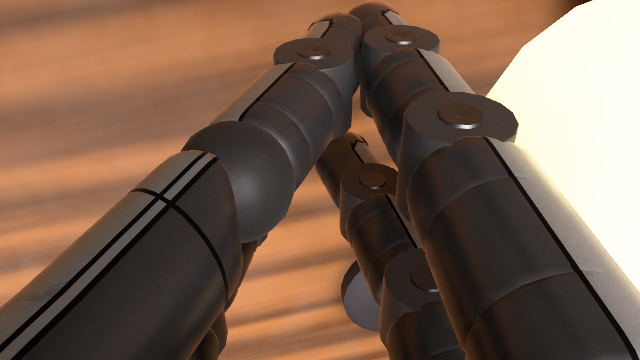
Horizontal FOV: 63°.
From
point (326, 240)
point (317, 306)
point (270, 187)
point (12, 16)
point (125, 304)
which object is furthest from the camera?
point (317, 306)

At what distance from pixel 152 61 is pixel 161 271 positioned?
0.242 m

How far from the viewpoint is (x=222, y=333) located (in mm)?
108

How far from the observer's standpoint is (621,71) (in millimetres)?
99

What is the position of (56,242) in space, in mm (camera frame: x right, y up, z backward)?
(-173, -41, -341)

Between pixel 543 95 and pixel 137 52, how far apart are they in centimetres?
22.7

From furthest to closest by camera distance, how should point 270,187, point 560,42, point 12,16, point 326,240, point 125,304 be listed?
point 326,240, point 12,16, point 560,42, point 270,187, point 125,304

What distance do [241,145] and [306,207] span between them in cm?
28.7

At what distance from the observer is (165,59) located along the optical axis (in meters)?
0.277

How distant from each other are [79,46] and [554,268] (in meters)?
0.268

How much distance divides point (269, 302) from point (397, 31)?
339 millimetres

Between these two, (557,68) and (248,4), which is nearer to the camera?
(557,68)

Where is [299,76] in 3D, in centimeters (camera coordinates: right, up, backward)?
(-0.4, 1.9, -9.4)

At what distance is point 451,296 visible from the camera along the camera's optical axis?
0.205 ft

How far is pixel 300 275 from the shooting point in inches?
15.92

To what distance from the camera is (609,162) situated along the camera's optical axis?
0.328ft

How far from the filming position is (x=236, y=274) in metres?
0.068

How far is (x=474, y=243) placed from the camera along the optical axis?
0.201ft

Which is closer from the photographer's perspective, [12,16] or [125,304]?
[125,304]

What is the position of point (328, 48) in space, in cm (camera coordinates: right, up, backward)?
(0.2, 2.6, -10.3)

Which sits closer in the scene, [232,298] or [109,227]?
[109,227]

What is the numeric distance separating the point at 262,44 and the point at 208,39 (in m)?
0.029

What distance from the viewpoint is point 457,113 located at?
81mm
